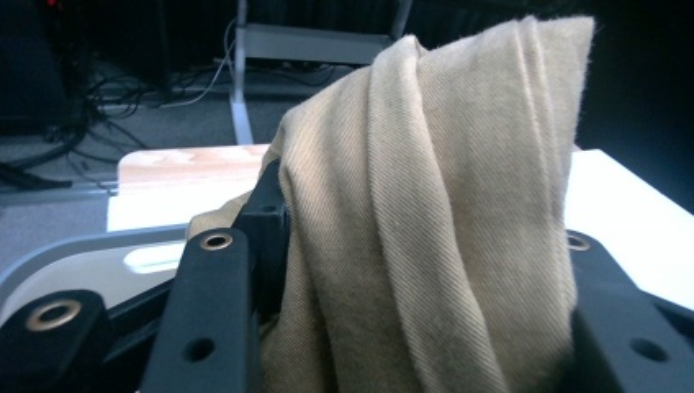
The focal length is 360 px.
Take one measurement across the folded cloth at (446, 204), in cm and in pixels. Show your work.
True size ≈ 5.5 cm
Opposite edges: (288, 204), (563, 204)
Size in pixels = 563 − 288 = 275 px
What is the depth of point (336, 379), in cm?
8.1
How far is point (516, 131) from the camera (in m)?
0.063
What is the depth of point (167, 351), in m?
0.051
